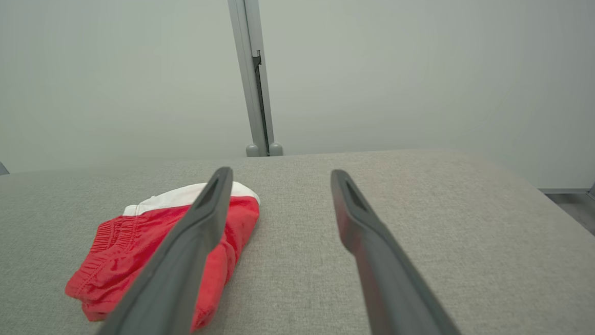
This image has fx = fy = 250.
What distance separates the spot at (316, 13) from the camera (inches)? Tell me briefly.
Around 21.6 inches.
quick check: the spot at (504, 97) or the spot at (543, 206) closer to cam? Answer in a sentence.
Pretty sure it's the spot at (543, 206).
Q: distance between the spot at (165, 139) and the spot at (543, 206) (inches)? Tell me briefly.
Around 32.6 inches.
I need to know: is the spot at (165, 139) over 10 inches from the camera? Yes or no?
yes
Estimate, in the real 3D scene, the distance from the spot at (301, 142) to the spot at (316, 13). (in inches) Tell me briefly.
roughly 12.7 inches
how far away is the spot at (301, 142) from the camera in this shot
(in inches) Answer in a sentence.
It's about 28.4 inches away.
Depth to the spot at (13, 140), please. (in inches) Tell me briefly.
Approximately 29.4 inches.
